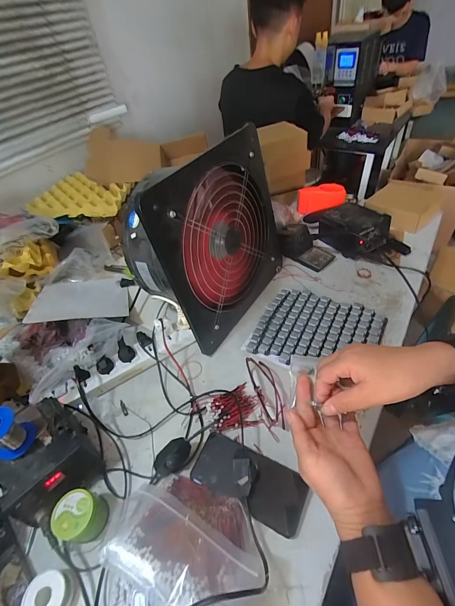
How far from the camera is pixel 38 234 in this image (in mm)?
812

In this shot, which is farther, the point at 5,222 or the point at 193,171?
the point at 5,222

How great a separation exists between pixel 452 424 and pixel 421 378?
5.67 inches

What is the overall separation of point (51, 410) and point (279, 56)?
1.36 m

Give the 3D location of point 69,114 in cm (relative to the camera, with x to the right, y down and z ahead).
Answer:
(-52.9, -63.4, 101.4)

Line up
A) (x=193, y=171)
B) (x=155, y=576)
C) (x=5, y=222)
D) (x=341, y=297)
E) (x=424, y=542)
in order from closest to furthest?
1. (x=424, y=542)
2. (x=155, y=576)
3. (x=193, y=171)
4. (x=341, y=297)
5. (x=5, y=222)

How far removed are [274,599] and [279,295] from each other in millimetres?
518

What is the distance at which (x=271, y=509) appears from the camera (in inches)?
16.69

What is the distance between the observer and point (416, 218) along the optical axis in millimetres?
825

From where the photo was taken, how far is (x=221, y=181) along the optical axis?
540 mm

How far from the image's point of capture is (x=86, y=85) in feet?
3.40

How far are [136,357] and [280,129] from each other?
2.529ft

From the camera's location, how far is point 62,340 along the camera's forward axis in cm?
63.2

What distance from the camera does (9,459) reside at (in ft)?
1.42

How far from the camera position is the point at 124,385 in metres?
0.61

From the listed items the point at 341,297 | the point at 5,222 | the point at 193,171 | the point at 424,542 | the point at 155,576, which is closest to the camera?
the point at 424,542

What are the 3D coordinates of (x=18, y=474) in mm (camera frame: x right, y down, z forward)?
(-291, 239, 419)

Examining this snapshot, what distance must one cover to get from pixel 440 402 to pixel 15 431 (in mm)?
572

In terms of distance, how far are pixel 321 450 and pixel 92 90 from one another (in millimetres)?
1302

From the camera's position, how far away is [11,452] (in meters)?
0.43

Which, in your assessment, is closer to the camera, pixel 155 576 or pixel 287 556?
pixel 155 576

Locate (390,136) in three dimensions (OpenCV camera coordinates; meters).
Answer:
(0.836, -0.855, 1.551)

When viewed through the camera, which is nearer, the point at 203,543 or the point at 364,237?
the point at 203,543
